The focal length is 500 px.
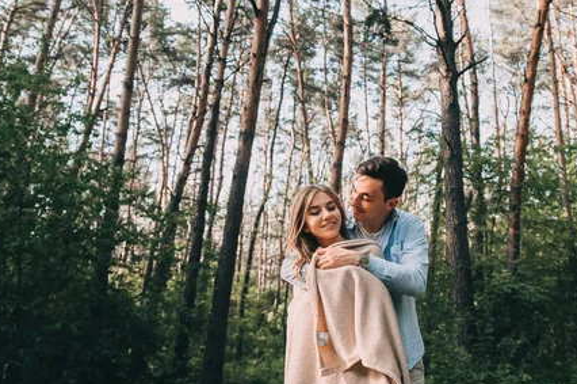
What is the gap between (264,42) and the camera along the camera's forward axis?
8030 mm

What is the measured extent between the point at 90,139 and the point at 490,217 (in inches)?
309

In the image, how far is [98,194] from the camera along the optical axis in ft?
24.4

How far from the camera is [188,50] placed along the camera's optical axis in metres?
22.0

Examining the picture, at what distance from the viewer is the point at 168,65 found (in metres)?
26.4

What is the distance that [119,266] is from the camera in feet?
26.9

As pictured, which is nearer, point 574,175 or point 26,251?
point 26,251

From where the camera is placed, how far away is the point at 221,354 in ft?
26.5

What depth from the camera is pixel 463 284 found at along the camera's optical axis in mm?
7884

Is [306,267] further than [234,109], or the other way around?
[234,109]

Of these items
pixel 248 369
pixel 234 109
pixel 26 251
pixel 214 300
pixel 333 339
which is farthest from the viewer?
pixel 234 109

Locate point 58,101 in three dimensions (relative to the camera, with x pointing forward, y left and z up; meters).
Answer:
(7.59, 3.32, 1.31)

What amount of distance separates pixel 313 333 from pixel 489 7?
24.7m

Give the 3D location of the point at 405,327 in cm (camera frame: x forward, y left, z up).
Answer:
(204, -49, -56)

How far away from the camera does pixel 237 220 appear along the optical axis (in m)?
7.87

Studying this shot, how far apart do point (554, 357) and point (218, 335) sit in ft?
20.7

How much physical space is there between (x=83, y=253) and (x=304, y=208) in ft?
19.7

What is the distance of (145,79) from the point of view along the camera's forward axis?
27297mm

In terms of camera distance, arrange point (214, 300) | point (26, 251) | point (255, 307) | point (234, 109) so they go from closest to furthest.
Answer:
point (26, 251), point (214, 300), point (255, 307), point (234, 109)

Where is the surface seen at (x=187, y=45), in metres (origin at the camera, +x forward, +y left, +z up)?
(22.00, 4.28, 6.24)

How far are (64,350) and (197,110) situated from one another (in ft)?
25.8

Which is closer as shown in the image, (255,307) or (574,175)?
(574,175)

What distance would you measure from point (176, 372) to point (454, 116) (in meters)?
7.23
